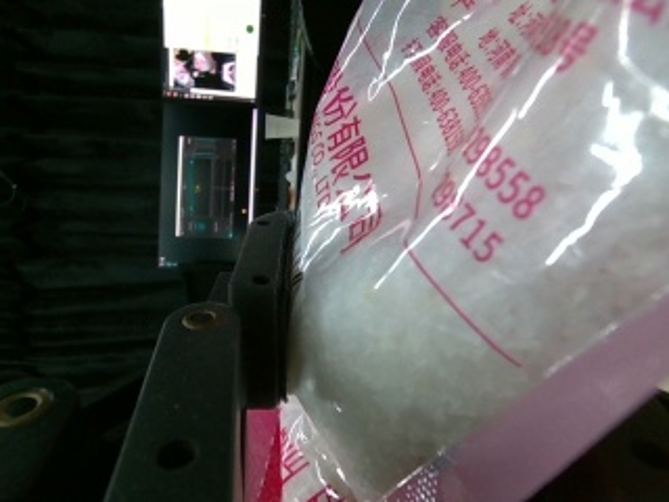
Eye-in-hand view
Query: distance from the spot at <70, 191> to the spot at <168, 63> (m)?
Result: About 0.808 meters, straight-line.
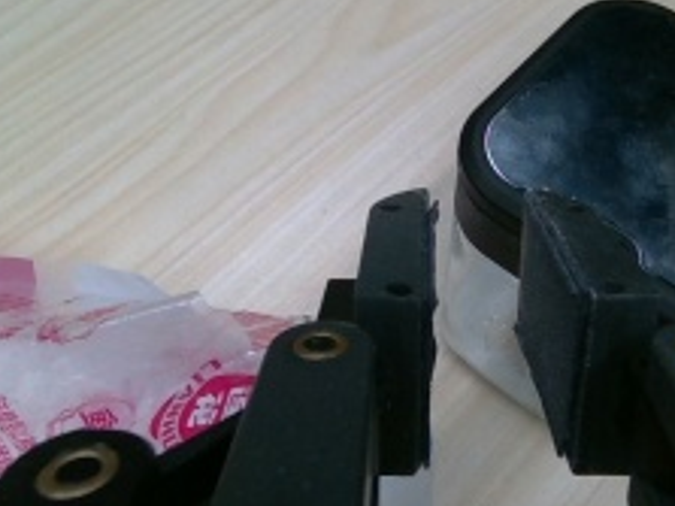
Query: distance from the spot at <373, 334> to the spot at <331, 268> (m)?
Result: About 0.138 meters, straight-line.
